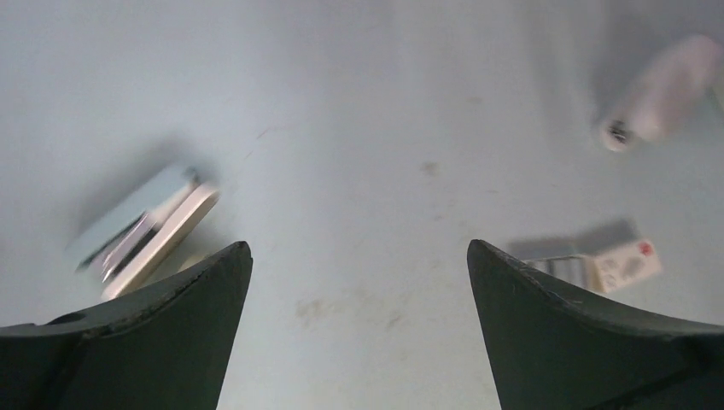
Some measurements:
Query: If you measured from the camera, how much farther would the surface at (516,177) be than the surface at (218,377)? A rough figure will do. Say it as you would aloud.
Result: Nineteen centimetres.
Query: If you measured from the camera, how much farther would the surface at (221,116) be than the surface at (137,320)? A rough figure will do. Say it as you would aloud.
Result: Twenty-one centimetres.
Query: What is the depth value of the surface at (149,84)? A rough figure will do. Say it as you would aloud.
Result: Twenty-eight centimetres.
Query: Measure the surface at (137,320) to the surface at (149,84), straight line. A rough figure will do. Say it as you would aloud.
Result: Twenty-seven centimetres.
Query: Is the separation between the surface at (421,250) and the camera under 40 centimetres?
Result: Yep.
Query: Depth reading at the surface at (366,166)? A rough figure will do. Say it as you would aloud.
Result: Thirty centimetres.
